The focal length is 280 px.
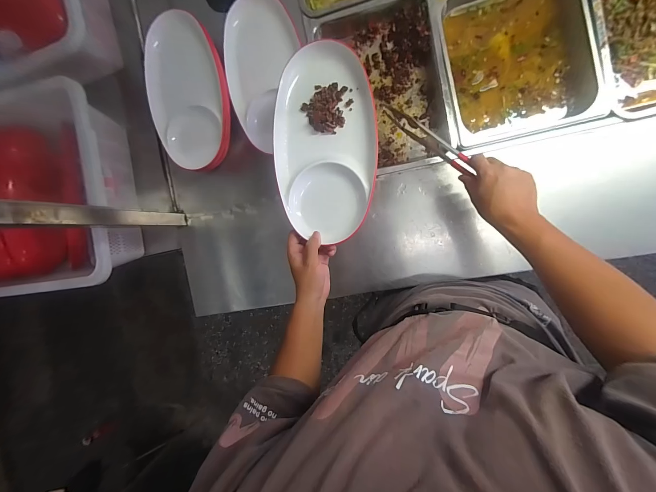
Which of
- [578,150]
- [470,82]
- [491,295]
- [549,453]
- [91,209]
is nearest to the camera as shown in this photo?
[549,453]

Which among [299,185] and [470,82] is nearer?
[299,185]

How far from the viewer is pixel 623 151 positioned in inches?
20.62

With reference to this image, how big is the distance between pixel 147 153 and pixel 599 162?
101.0 centimetres

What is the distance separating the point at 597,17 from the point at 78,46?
983mm

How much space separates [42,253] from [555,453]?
3.161 feet

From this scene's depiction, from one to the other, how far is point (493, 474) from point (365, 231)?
18.29 inches

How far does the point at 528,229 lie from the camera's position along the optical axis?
0.388 m

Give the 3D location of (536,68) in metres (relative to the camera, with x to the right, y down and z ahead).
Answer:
(0.425, -0.363, 0.581)

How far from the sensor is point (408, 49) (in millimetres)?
611

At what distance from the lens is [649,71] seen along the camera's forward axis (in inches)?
21.41

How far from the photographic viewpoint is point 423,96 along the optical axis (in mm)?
625

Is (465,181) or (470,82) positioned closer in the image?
(465,181)

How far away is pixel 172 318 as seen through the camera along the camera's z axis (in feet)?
5.285

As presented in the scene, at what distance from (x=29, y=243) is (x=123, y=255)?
8.37 inches

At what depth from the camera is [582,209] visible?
0.544 m

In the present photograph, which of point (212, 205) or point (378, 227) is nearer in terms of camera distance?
point (378, 227)

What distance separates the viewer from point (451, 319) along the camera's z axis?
1.232ft

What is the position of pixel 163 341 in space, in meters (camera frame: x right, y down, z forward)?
(-0.947, 0.553, 1.636)

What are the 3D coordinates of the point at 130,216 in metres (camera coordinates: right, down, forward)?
(-0.541, -0.081, 0.777)

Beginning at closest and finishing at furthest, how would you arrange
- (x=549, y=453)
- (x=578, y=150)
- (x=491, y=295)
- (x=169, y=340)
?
1. (x=549, y=453)
2. (x=491, y=295)
3. (x=578, y=150)
4. (x=169, y=340)

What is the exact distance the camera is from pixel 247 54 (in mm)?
649

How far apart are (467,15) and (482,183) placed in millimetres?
422
